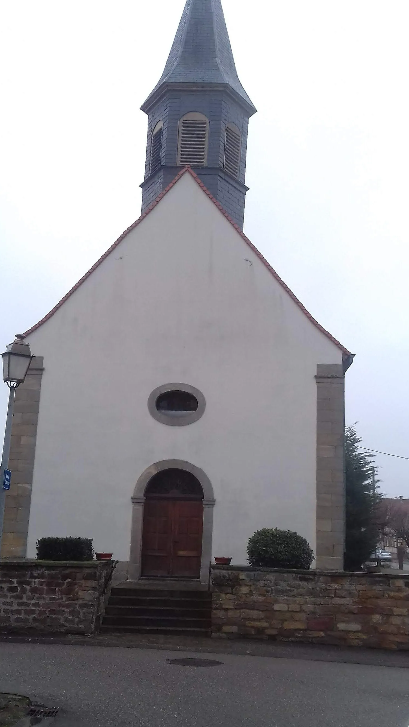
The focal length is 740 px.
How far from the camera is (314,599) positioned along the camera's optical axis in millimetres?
11469

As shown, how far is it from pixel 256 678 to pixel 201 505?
6.22 meters

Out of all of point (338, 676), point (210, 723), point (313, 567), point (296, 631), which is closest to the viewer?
point (210, 723)

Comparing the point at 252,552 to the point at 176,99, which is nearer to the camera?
the point at 252,552

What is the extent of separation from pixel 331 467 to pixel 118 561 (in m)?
4.39

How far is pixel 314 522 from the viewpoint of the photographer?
45.6 ft

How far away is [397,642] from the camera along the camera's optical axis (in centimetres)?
1132

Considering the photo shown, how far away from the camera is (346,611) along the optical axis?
11.4m

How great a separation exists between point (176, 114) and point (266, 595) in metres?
12.0

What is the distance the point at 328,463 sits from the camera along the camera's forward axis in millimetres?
14155

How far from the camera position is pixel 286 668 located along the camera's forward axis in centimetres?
928

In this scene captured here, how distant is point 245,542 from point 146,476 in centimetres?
224

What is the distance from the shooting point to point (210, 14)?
21.3 meters

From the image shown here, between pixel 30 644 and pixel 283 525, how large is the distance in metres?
5.39

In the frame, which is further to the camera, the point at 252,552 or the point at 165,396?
the point at 165,396

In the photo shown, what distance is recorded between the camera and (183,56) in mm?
19818

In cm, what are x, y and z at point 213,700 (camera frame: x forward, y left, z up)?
(723, -8, -324)

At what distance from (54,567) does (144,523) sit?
3382 mm

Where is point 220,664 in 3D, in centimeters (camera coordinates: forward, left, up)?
(928, -20, -372)

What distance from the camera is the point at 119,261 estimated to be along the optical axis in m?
15.7

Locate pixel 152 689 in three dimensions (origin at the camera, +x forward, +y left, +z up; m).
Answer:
(7.59, 0.53, -3.30)

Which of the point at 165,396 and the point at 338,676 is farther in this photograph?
the point at 165,396

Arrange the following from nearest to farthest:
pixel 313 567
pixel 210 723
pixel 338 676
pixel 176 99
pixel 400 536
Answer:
pixel 210 723, pixel 338 676, pixel 313 567, pixel 176 99, pixel 400 536
